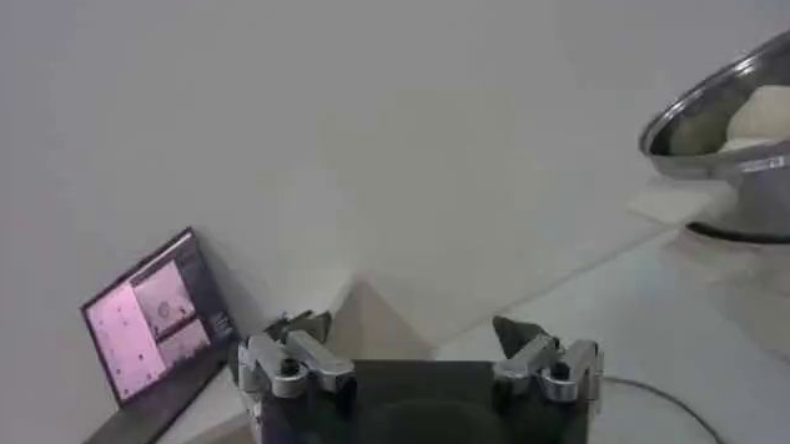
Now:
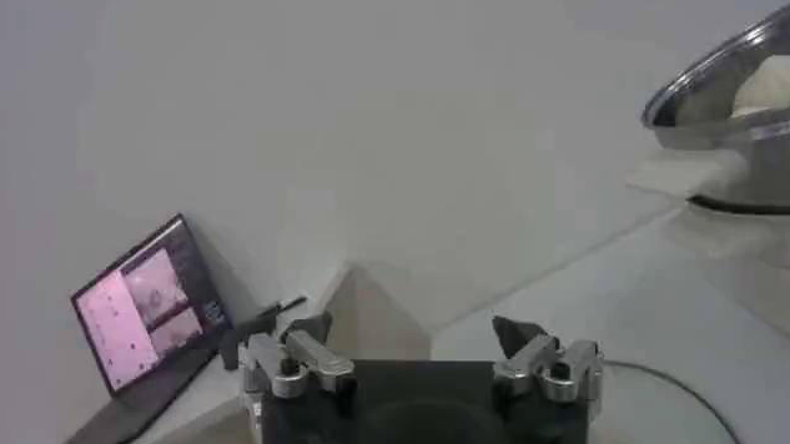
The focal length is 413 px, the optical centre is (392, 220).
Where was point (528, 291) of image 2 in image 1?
[530, 305]
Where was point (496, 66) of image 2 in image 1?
[499, 88]
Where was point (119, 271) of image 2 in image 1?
[128, 282]
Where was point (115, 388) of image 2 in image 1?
[123, 398]
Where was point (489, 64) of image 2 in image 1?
[492, 85]
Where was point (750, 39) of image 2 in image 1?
[740, 69]
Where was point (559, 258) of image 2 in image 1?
[561, 274]
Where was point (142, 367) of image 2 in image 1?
[150, 377]
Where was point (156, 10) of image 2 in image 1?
[170, 31]
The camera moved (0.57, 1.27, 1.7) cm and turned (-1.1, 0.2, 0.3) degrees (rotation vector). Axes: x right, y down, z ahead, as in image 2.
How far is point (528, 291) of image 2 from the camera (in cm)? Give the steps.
In image 1: (530, 305)
Lens distortion: small
Corrected for the turn = (530, 305) rotated by (1.1, -0.2, -0.3) degrees = (528, 296)
Parallax in y = 296 - 291 = 5 px, too small to triangulate
Estimated depth ≈ 69.5 cm
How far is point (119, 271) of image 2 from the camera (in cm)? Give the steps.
In image 1: (128, 282)
Lens distortion: small
Corrected for the turn = (128, 282) rotated by (1.1, -0.2, -0.3) degrees = (127, 275)
Parallax in x = 127 - 119 = 8 px, too small to triangulate
Estimated depth ≈ 84.6 cm
